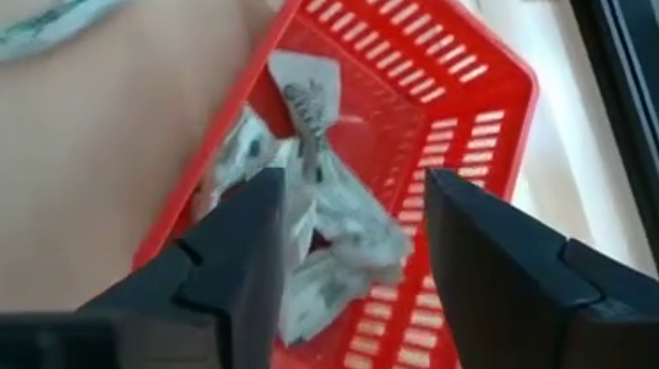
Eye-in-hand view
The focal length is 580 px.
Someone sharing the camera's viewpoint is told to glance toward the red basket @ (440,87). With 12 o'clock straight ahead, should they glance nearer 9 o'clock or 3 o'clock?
3 o'clock
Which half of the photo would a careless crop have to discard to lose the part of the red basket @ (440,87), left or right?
right
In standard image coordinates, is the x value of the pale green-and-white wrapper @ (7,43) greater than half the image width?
no
